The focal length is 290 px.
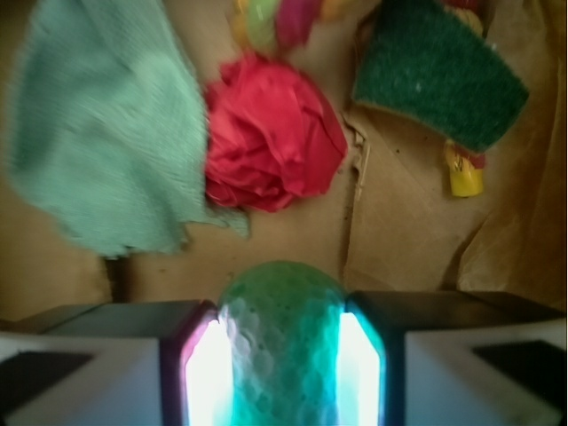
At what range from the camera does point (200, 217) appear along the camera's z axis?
4.76 inches

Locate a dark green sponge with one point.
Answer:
[438,80]

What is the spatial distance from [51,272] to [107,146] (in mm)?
69

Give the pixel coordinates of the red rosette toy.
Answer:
[271,132]

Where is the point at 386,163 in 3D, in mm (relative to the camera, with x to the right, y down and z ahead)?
(47, -21, 117)

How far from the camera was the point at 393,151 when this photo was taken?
0.380ft

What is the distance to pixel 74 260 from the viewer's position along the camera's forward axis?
0.405 feet

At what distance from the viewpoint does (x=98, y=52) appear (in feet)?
0.308

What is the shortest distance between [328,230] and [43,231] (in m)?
0.124

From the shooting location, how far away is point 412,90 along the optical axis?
0.086 metres

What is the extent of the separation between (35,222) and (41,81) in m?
0.061

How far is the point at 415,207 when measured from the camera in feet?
0.396

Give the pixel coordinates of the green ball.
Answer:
(281, 338)

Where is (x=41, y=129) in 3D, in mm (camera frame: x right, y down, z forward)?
(-81, -31, 97)

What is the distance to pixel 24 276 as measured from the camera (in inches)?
4.81

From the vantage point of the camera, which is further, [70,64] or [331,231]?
[331,231]

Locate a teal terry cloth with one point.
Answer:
(106, 150)

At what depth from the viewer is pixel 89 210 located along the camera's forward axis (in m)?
0.104

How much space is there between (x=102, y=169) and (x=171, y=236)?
0.120ft

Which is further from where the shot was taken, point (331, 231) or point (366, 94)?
point (331, 231)
